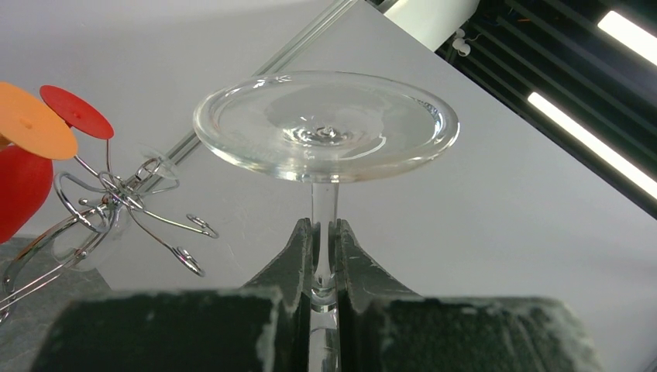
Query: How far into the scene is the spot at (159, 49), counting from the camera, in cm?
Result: 61.4 centimetres
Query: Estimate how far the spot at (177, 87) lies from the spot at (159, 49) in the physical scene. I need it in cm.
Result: 9.9 centimetres
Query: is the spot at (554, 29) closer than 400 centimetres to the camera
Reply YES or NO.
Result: YES
